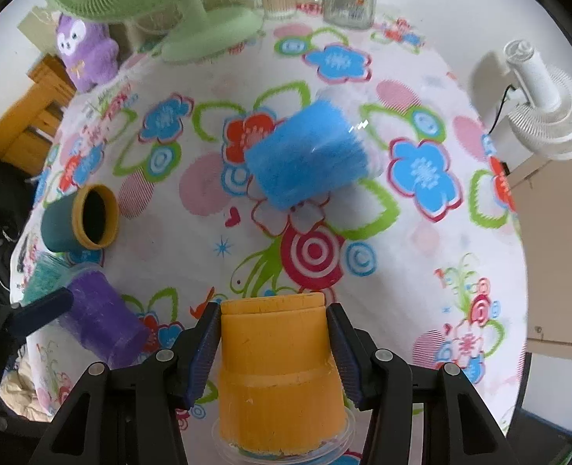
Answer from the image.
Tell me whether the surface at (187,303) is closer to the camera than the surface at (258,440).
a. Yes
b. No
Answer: b
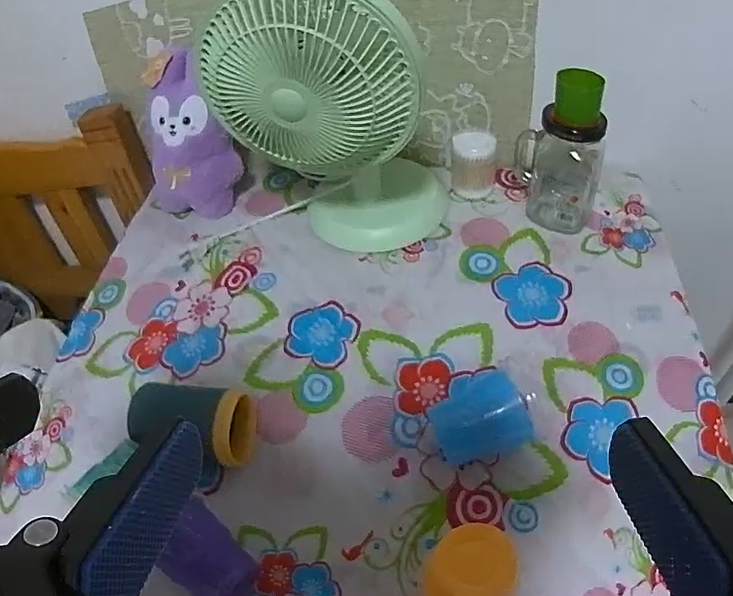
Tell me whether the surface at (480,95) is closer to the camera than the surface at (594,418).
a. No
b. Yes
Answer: a
